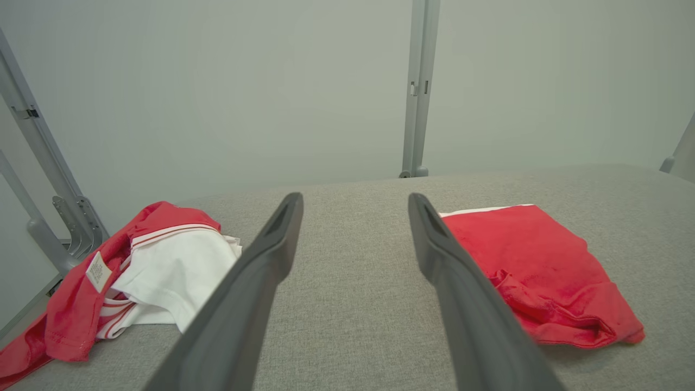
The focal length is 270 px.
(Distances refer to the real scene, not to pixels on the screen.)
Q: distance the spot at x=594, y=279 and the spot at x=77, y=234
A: Approximately 1.228 m
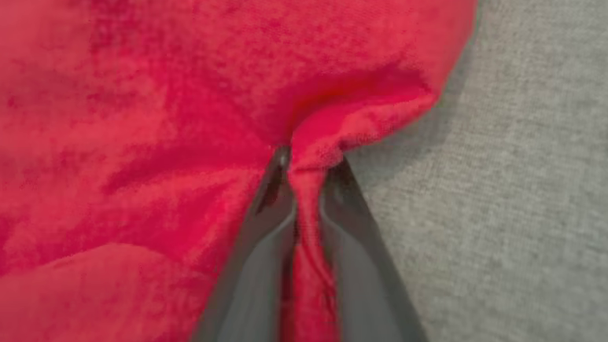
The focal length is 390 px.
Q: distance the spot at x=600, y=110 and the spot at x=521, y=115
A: Approximately 0.016 m
